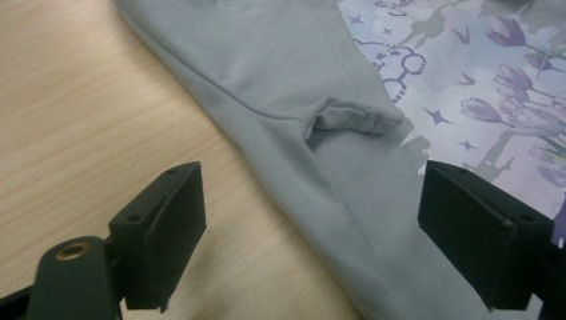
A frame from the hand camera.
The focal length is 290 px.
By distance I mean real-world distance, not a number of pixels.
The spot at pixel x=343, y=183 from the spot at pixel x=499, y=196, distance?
About 67 mm
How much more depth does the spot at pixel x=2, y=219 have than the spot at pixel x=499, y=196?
About 45 mm
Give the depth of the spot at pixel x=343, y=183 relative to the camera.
About 132 mm
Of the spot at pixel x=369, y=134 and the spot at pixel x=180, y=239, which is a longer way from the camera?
The spot at pixel x=369, y=134
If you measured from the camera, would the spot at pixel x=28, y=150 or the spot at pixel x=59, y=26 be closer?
The spot at pixel x=28, y=150
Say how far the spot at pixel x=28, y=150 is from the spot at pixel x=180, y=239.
About 110 mm
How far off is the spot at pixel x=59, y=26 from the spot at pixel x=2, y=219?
About 134 mm
